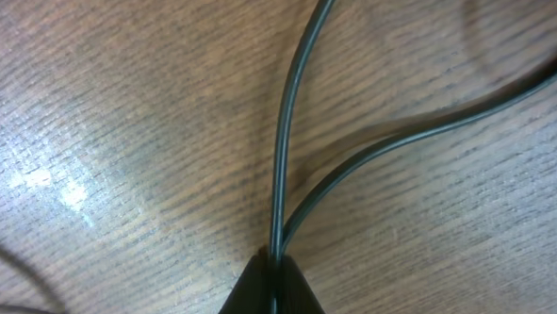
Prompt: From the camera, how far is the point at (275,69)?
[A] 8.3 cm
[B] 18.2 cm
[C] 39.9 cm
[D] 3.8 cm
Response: [A]

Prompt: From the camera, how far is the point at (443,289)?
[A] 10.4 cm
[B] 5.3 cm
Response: [A]

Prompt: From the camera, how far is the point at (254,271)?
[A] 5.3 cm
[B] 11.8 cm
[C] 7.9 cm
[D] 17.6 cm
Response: [C]

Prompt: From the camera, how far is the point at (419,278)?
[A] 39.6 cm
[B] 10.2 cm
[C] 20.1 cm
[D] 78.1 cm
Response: [B]

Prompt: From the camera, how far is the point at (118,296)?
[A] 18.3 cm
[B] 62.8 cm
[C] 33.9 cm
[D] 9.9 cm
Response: [D]

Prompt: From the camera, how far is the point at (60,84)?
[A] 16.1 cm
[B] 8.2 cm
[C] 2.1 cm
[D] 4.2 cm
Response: [B]

